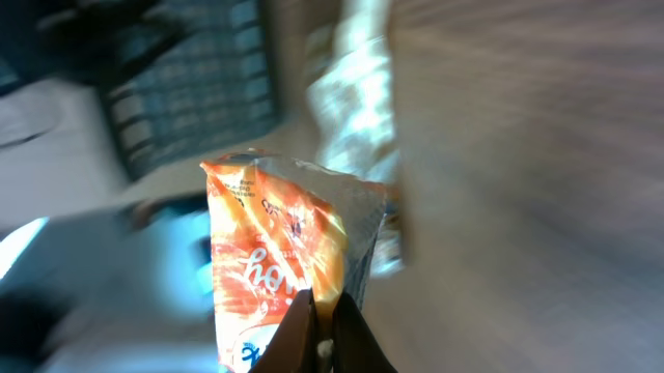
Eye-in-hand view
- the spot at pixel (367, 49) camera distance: 22.8cm.
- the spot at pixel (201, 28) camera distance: 47.4cm.
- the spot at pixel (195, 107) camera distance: 50.7cm.
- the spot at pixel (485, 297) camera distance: 19.0cm.
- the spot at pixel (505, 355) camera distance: 18.4cm.
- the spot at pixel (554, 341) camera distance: 15.1cm.
